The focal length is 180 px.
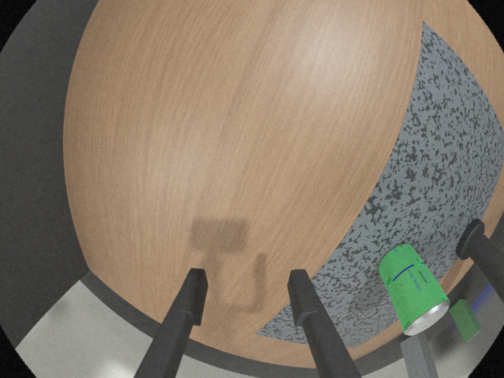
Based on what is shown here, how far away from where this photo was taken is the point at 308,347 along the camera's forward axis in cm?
33.1

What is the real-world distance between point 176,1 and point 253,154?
0.813 feet

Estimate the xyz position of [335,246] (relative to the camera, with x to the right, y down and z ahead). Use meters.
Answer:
(0.110, 0.075, 0.208)

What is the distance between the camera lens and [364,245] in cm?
19.9

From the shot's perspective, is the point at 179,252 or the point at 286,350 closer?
the point at 179,252

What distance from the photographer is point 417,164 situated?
15.0cm

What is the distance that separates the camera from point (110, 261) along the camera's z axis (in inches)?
13.80

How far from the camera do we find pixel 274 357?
386mm

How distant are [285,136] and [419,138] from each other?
169 mm

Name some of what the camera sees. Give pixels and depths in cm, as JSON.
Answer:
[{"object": "can", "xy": [411, 289], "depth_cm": 12.1}]

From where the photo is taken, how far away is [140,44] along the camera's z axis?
0.157 m

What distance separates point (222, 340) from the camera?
38.1 centimetres

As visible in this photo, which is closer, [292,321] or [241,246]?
[241,246]

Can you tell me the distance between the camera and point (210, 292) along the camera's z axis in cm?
28.8

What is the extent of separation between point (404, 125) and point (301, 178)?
142mm

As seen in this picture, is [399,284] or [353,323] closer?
[399,284]

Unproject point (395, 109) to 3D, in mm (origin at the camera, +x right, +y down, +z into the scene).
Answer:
(159, -88, 138)

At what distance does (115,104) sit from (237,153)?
8.40 inches
